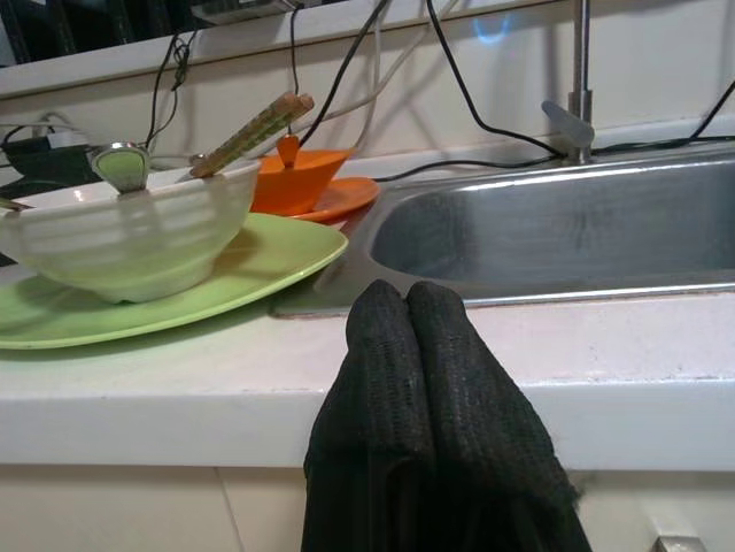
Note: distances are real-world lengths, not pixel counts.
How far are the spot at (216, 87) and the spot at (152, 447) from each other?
61.4 centimeters.
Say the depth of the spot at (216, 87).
68.4 centimeters.
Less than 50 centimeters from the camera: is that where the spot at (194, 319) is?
Yes.
